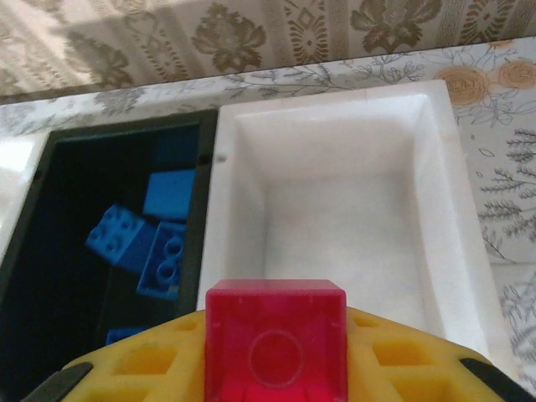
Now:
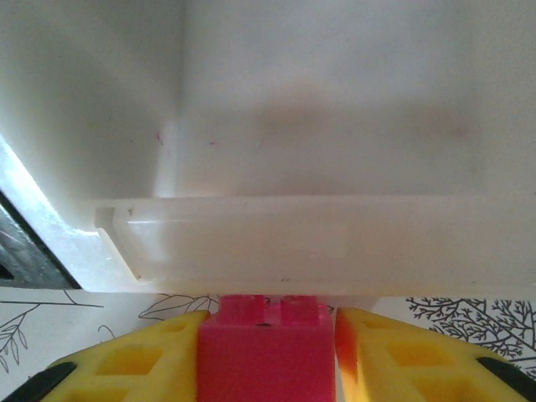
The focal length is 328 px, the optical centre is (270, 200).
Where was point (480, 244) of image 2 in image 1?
out of view
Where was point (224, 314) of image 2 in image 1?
moved
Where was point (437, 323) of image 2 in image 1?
out of view
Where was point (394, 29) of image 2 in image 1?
[380, 293]
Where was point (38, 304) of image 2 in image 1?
out of view
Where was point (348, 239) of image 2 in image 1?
out of view
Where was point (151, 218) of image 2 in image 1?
out of view
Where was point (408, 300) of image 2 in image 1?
out of view
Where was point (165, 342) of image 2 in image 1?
on the gripper
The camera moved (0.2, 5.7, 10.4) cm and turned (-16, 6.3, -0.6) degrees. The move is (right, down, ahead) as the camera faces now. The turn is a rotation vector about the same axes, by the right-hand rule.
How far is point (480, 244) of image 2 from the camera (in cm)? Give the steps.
In image 1: out of view, so can't triangulate
Estimated depth ≈ 6.4 cm
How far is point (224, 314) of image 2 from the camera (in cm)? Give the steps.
In image 1: it moved, so can't triangulate
Estimated depth ≈ 7.9 cm
